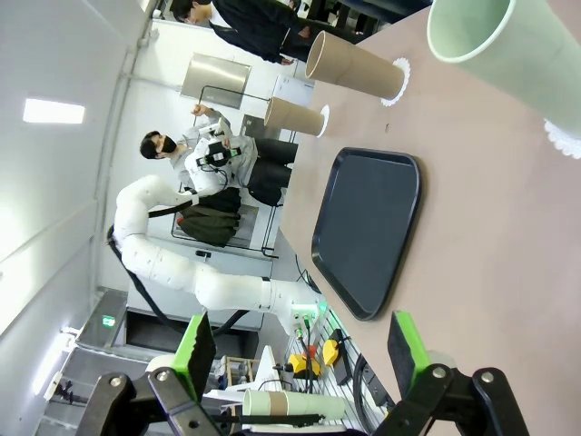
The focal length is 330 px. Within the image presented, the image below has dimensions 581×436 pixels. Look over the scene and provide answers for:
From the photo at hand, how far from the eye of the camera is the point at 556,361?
191 millimetres

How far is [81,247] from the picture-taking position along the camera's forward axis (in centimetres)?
343.6

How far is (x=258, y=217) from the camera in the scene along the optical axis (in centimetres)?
463.5

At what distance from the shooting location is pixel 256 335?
4706 millimetres

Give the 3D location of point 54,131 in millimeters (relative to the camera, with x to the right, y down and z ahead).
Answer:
(-2127, -858, 2325)

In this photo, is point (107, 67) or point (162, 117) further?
point (162, 117)

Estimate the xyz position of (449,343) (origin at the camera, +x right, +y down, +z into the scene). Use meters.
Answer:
(0.174, 0.129, 0.322)

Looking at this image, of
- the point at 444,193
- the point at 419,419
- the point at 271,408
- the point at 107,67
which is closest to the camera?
the point at 419,419

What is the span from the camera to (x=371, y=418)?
2.106 feet

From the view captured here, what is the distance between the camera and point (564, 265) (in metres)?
0.208

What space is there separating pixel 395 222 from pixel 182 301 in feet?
14.593

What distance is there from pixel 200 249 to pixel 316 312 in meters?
3.665

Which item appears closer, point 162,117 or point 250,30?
point 250,30

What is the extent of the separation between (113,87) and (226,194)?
1981 mm

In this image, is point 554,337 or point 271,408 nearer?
point 554,337

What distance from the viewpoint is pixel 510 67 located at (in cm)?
14.8

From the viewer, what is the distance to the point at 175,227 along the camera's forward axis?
4.264 metres

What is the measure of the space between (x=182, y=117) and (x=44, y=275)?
2.524 m

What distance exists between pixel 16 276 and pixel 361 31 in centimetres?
366.4

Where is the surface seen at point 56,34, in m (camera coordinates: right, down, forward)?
(-1.879, -1.537, 1.807)

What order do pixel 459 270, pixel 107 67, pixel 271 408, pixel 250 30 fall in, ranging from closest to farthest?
pixel 459 270
pixel 271 408
pixel 250 30
pixel 107 67

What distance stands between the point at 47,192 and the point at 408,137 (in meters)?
3.122

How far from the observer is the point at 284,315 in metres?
1.004
